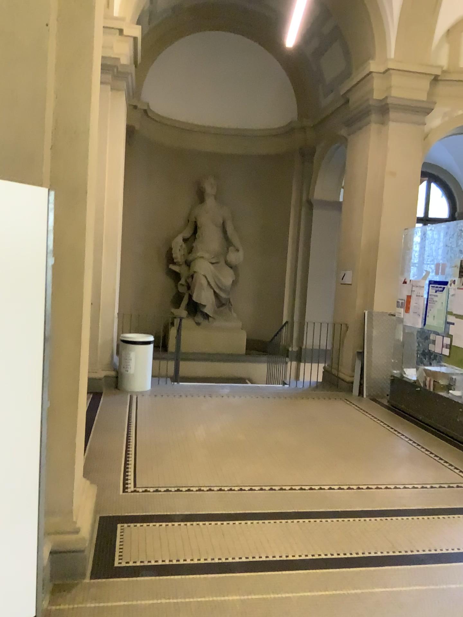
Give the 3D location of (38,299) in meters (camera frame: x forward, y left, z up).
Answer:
(2.06, 0.77, 0.01)

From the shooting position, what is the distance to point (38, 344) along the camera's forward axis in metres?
2.05

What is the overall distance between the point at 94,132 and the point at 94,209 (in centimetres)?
44

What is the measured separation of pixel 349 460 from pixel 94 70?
3.73m

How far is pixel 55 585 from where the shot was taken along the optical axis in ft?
8.43

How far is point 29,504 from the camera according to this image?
2107mm

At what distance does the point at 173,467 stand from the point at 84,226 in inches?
93.3

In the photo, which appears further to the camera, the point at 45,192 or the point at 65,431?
the point at 65,431

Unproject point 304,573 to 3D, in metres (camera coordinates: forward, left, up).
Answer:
(2.86, -0.41, -1.51)

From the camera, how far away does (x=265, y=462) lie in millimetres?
4473

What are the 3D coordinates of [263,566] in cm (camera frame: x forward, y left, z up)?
(291, -18, -149)

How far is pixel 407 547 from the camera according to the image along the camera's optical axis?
10.6 ft

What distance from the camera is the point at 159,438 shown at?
16.2 feet

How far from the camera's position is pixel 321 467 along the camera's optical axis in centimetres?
442

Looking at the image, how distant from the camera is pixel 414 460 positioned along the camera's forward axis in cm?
474

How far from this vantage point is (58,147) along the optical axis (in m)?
2.56

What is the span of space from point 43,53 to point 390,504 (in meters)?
3.64

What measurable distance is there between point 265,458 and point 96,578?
7.04 feet

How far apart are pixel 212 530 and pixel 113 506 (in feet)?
2.38
